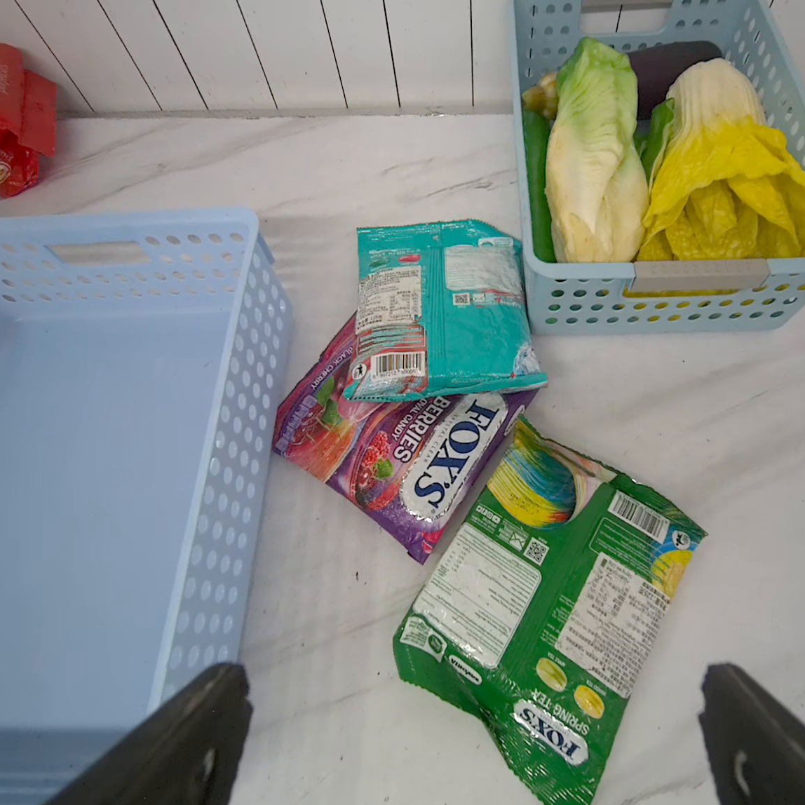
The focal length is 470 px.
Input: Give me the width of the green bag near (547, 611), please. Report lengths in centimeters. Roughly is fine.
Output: 13
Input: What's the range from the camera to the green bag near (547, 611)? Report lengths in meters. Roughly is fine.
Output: 0.27
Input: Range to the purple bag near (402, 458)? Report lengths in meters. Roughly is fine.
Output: 0.31
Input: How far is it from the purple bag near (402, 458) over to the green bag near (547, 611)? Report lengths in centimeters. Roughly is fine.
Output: 13
